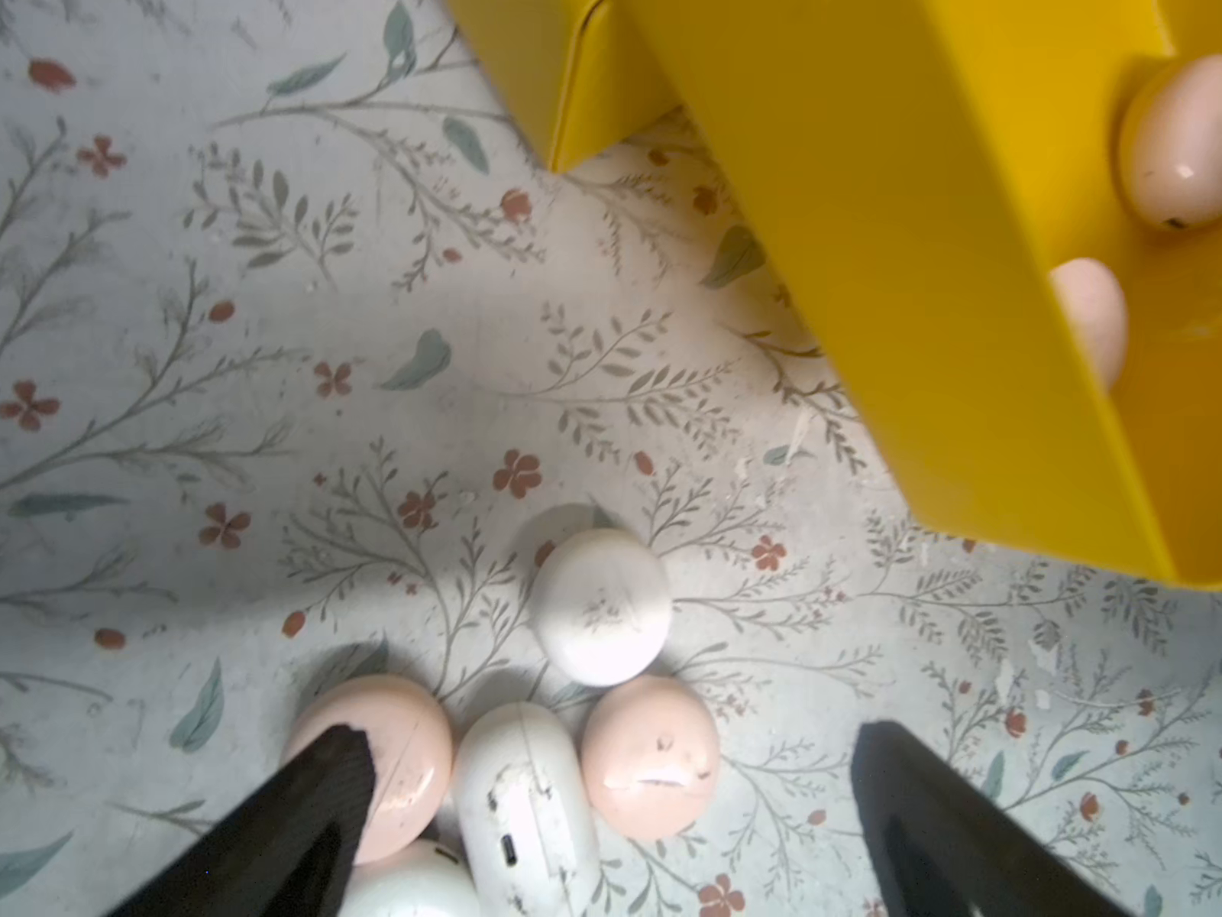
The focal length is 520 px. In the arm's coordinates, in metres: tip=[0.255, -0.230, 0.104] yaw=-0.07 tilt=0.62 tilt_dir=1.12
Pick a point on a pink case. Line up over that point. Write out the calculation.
Pink case: at (654, 755)
Going straight down, the gripper lands at: (547, 648)
Offset right in the picture ≈ 0.035 m
Offset up in the picture ≈ -0.034 m
Picture right, in the arm's axes = (cos(yaw), sin(yaw)) = (cos(-0.07), sin(-0.07)) = (0.998, -0.070)
Picture up, in the arm's axes = (-sin(yaw), cos(yaw)) = (0.070, 0.998)
Move = offset right × picture right + offset up × picture up = 0.035 × (0.998, -0.070) + (-0.034) × (0.070, 0.998) = (0.033, -0.036) m
Target = tip + move = (0.255, -0.230) + (0.033, -0.036) = (0.288, -0.266) m
Distance to move = √(0.033² + (-0.036)²) = 0.049 m
Already lined up (within 0.02 m)? 0.049 ≥ 0.02, so no
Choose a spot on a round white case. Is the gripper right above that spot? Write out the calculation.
Round white case: at (599, 607)
Going straight down, the gripper lands at: (547, 648)
Offset right in the picture ≈ 0.016 m
Offset up in the picture ≈ 0.012 m
Picture right, in the arm's axes = (cos(yaw), sin(yaw)) = (cos(-0.07), sin(-0.07)) = (0.998, -0.070)
Picture up, in the arm's axes = (-sin(yaw), cos(yaw)) = (0.070, 0.998)
Move = offset right × picture right + offset up × picture up = 0.016 × (0.998, -0.070) + 0.012 × (0.070, 0.998) = (0.017, 0.011) m
Target = tip + move = (0.255, -0.230) + (0.017, 0.011) = (0.272, -0.219) m
Distance to move = √(0.017² + 0.011²) = 0.02025 m
Lined up (within 0.02 m)? 0.02025 ≥ 0.02, so no
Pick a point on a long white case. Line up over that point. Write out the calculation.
Long white case: at (525, 801)
Going straight down, the gripper lands at: (547, 648)
Offset right in the picture ≈ -0.007 m
Offset up in the picture ≈ -0.041 m
Picture right, in the arm's axes = (cos(yaw), sin(yaw)) = (cos(-0.07), sin(-0.07)) = (0.998, -0.070)
Picture up, in the arm's axes = (-sin(yaw), cos(yaw)) = (0.070, 0.998)
Move = offset right × picture right + offset up × picture up = -0.007 × (0.998, -0.070) + (-0.041) × (0.070, 0.998) = (-0.010, -0.040) m
Target = tip + move = (0.255, -0.230) + (-0.010, -0.040) = (0.245, -0.270) m
Distance to move = √((-0.010)² + (-0.040)²) = 0.041 m
Already lined up (within 0.02 m)? 0.041 ≥ 0.02, so no
